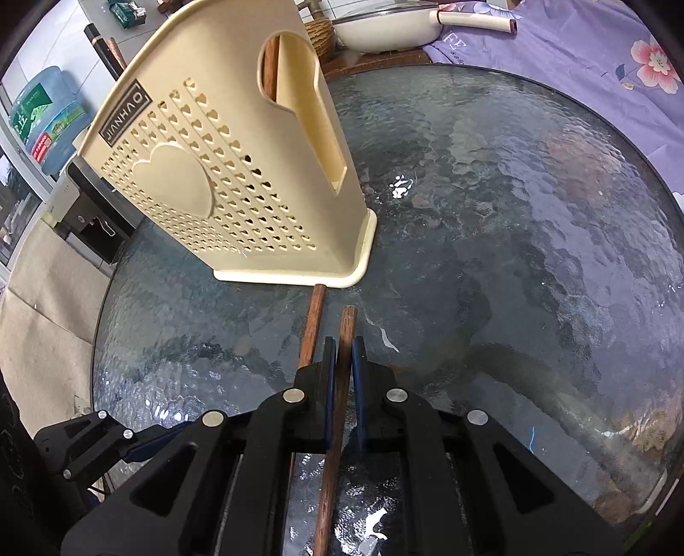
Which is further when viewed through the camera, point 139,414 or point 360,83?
point 360,83

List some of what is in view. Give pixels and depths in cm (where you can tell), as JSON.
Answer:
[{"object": "glass bench", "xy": [512, 213]}, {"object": "cream utensil holder", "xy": [240, 179], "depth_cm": 9.5}]

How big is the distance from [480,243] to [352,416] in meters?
0.123

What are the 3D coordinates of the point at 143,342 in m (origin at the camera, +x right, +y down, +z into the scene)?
(-0.203, 0.069, 0.207)

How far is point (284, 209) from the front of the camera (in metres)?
0.109

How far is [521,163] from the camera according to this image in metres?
0.166

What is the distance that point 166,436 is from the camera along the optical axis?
4.03 inches

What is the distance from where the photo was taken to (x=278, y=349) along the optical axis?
15.4 cm

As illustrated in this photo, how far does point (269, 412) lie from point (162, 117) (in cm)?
10.8

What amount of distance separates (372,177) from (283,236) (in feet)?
0.383

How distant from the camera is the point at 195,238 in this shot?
15.6 cm

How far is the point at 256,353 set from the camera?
0.514 feet

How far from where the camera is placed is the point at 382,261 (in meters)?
0.162

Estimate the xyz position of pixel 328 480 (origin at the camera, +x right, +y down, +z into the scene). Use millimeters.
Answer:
(-7, 101, 101)

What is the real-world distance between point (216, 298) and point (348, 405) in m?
0.138

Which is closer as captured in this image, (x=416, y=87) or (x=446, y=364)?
(x=446, y=364)

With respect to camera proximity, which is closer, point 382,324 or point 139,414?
point 382,324

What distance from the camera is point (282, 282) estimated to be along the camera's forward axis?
0.174 m
